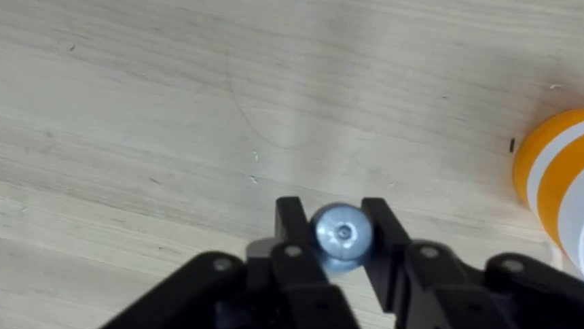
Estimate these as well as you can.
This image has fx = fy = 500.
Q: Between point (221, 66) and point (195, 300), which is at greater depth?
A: I think point (221, 66).
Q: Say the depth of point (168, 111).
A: Roughly 0.283 metres.
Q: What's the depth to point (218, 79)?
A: It's 0.276 metres away.
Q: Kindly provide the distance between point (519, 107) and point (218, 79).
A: I'd say 0.161 metres.
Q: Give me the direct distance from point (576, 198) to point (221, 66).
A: Roughly 0.179 metres in a straight line.
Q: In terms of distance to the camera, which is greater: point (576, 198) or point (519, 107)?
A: Point (519, 107) is the more distant one.
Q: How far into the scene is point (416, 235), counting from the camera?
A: I'd say 0.304 metres.
